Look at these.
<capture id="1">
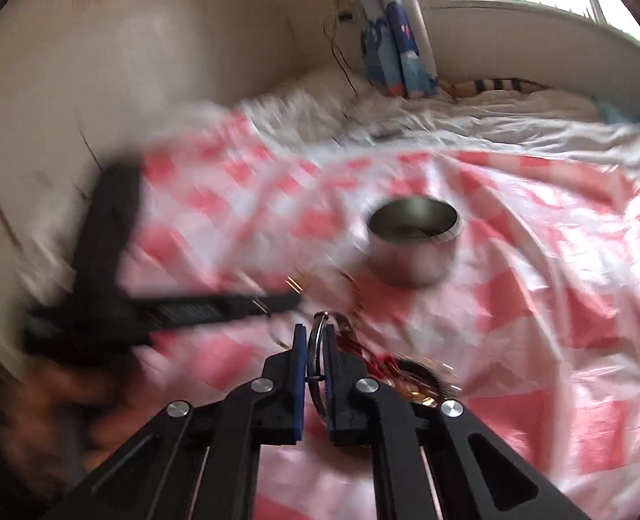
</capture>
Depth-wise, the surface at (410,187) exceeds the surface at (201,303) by 265mm.
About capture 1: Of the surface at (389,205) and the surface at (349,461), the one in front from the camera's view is the surface at (349,461).
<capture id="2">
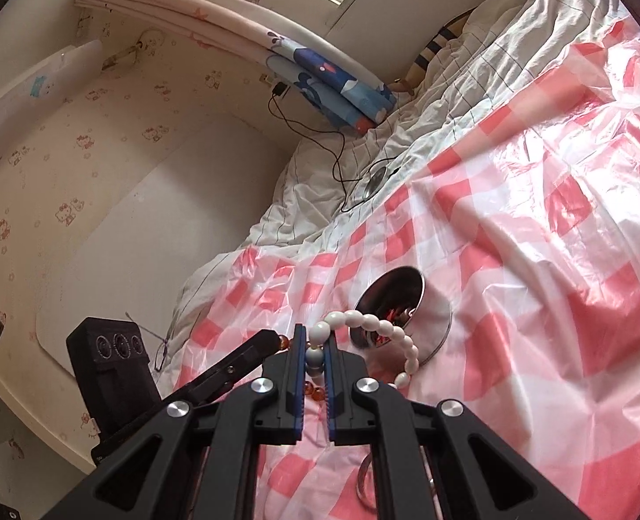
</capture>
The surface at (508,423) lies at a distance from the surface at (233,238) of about 1005mm.
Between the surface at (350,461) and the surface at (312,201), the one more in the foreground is the surface at (350,461).
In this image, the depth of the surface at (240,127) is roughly 1203mm.
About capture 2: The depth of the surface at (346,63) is 743mm.
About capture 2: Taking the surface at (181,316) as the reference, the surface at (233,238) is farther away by 417mm.
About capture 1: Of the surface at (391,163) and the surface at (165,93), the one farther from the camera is the surface at (165,93).
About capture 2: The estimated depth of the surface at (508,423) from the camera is 102mm.
